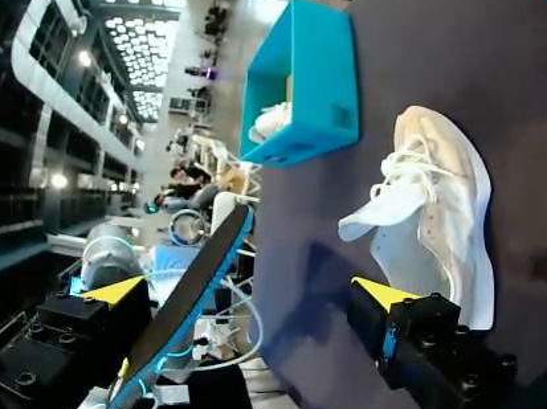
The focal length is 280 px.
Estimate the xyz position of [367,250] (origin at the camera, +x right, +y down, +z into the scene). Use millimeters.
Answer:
(160, 80, 453)

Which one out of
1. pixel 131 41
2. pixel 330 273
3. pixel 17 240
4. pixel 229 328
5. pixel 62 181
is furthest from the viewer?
pixel 131 41

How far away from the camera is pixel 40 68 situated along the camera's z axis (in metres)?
3.804

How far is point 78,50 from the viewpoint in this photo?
519.4cm

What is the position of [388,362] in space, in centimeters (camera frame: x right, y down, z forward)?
(3.8, 5.1, 7.4)

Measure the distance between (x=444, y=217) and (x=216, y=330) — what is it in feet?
13.126

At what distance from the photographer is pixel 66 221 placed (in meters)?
6.075

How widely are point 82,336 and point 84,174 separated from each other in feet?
27.587

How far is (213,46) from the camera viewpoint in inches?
259.22

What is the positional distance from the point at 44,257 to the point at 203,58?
6.684 m

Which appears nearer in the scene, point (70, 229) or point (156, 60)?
point (70, 229)

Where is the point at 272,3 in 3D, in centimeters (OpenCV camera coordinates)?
(3.8, -282.0, 318.9)

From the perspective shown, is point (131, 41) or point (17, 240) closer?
point (17, 240)

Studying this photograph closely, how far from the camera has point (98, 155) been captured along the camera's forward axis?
678.2cm

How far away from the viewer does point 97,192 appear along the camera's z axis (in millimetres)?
6800

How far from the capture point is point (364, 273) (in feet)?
1.486

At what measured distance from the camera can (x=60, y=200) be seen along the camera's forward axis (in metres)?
5.724

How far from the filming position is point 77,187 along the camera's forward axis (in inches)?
251.62

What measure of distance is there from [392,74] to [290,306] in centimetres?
59.9

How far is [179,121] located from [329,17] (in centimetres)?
728.1

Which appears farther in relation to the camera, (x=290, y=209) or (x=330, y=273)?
(x=290, y=209)

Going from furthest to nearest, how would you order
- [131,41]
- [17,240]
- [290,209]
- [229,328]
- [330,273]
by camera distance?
[131,41]
[17,240]
[229,328]
[290,209]
[330,273]

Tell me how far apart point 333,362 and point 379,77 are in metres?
0.550
